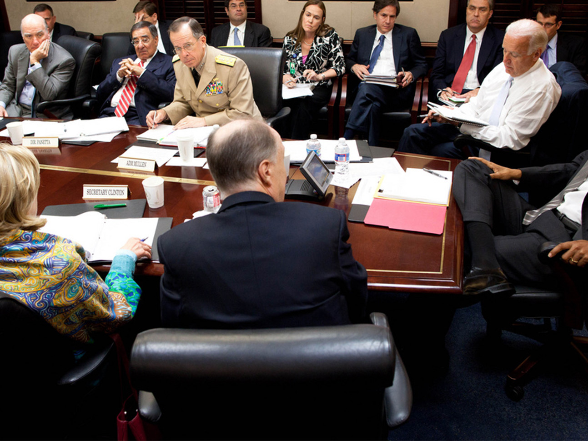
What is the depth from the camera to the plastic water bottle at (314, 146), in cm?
225.0
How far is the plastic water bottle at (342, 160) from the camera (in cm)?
206.6
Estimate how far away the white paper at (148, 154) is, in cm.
235.2
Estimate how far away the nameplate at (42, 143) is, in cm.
247.5
